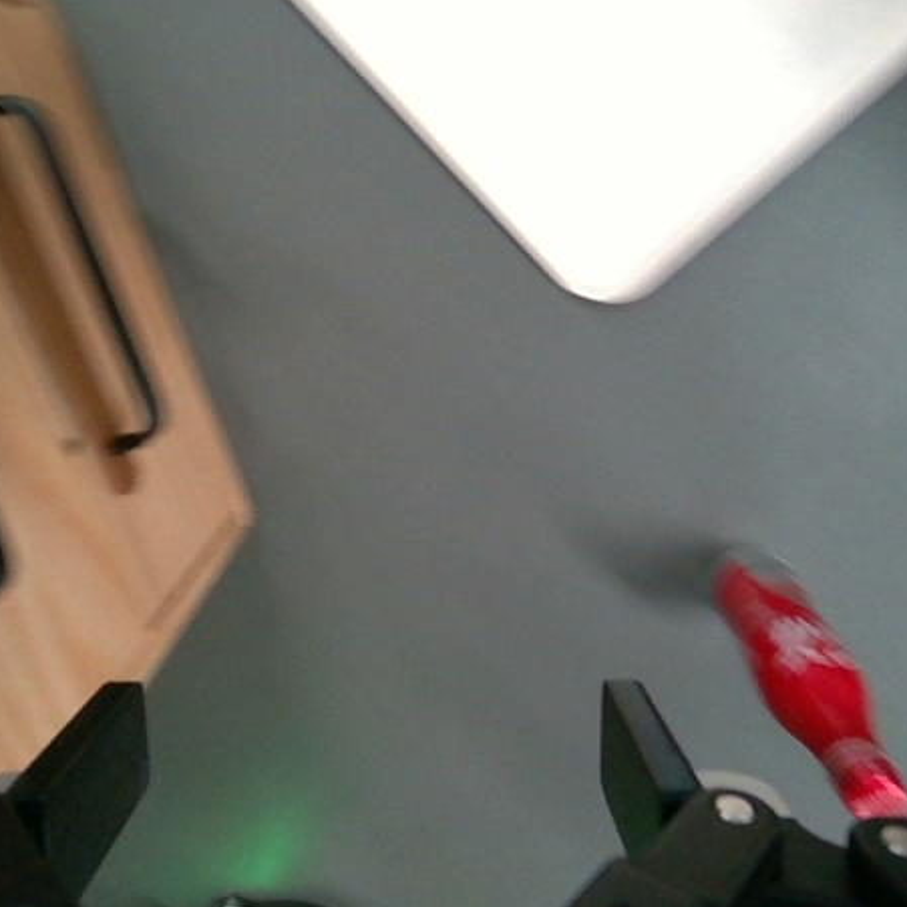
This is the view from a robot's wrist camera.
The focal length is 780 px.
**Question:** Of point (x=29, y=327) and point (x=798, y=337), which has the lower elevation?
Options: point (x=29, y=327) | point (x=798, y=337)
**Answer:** point (x=798, y=337)

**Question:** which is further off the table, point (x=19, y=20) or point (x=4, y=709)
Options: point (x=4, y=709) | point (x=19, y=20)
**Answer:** point (x=4, y=709)

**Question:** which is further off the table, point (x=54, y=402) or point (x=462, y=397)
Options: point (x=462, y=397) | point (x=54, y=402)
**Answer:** point (x=54, y=402)

